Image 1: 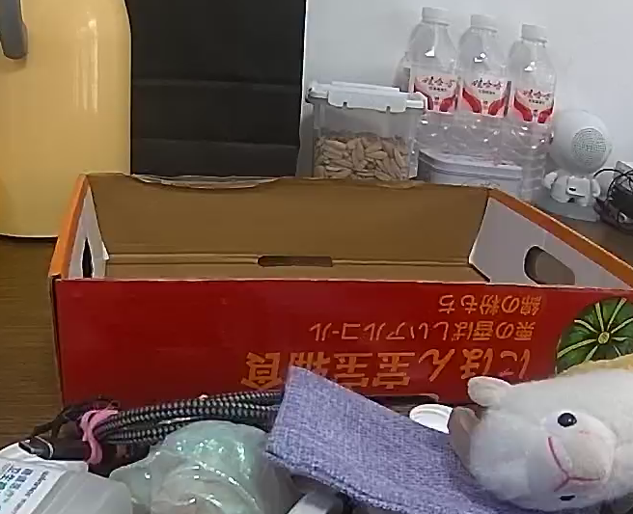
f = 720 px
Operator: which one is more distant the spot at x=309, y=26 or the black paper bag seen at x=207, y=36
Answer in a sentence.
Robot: That's the spot at x=309, y=26.
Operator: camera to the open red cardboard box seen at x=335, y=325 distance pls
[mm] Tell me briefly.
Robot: Around 340 mm.
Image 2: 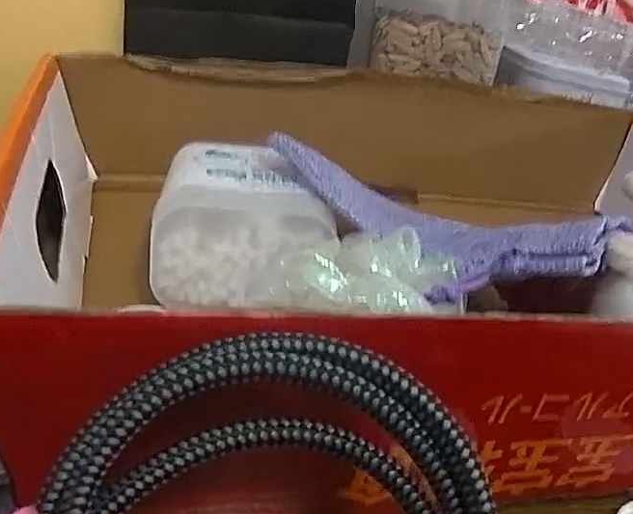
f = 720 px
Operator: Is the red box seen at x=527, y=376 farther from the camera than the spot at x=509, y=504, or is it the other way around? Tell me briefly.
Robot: Farther: the spot at x=509, y=504
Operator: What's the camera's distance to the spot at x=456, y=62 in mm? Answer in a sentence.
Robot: The camera is 543 mm from the spot at x=456, y=62.
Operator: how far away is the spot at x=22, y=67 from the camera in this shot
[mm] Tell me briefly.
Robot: Somewhere near 379 mm.
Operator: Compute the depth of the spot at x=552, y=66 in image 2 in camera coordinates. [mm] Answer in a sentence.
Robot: It's roughly 559 mm from the lens.
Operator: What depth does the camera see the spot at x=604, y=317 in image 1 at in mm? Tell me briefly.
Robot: About 379 mm from the camera.
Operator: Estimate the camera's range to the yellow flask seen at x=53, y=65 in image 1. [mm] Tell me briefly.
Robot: 545 mm or so.
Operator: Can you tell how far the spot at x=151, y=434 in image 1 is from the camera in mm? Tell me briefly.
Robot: Looks like 259 mm.
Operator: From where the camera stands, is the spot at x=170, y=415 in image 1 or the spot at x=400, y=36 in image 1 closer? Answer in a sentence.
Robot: The spot at x=170, y=415 in image 1 is nearer.
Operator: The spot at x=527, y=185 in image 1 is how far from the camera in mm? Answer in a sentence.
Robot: It's roughly 864 mm from the lens.
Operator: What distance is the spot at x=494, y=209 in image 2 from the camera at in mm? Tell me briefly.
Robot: Roughly 403 mm from the viewpoint.
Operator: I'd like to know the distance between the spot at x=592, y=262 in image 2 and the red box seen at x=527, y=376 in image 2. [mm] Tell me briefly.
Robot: roughly 63 mm
